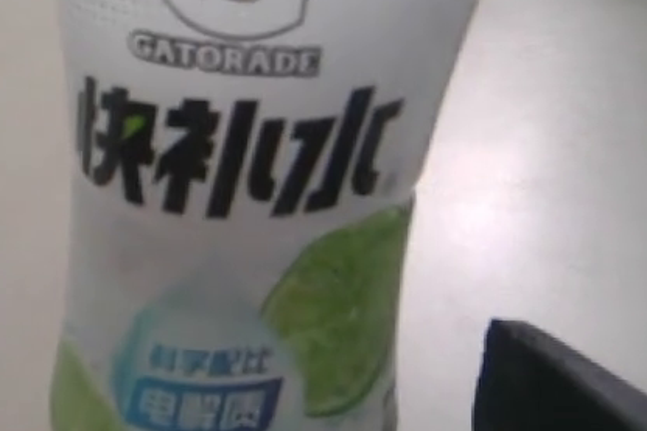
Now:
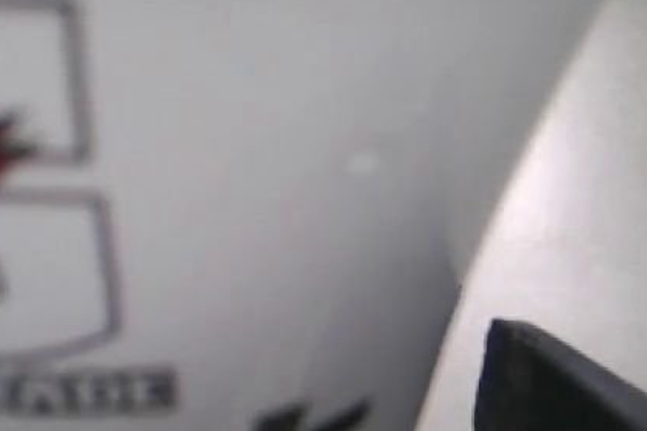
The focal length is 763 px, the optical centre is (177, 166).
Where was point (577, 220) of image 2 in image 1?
[548, 173]
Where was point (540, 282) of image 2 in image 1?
[515, 216]
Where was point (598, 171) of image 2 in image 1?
[566, 139]
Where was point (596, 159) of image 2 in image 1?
[566, 129]
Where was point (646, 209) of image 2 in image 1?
[605, 166]
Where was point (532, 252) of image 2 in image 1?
[509, 196]
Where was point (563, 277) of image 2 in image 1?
[534, 213]
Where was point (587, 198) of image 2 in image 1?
[556, 158]
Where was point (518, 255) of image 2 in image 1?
[497, 198]
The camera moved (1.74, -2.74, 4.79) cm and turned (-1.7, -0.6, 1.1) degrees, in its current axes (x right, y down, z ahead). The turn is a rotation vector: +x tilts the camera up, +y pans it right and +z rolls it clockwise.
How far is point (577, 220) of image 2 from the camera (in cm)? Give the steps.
In image 1: (548, 173)
Lens distortion: small
Corrected for the turn = (548, 173) rotated by (1.7, 0.6, -1.1) degrees = (558, 143)
Parallax in y = 143 - 220 = -77 px
Pixels from centre = 143 - 166 = -23 px
Depth = (focal length * move down - pixels from centre * move ahead) / parallax = (763 * (-2.74) - (-23) * 4.79) / (-77) = (-2090.62 - (-110.17)) / (-77) = -1980.45 / (-77) = 25.7 cm
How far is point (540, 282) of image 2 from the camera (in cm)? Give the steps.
In image 1: (515, 216)
Lens distortion: small
Corrected for the turn = (515, 216) rotated by (1.7, 0.6, -1.1) degrees = (525, 187)
Parallax in y = 187 - 282 = -95 px
Pixels from centre = 187 - 166 = 21 px
Depth = (focal length * move down - pixels from centre * move ahead) / parallax = (763 * (-2.74) - 21 * 4.79) / (-95) = (-2090.62 - 100.59) / (-95) = -2191.21 / (-95) = 23.1 cm
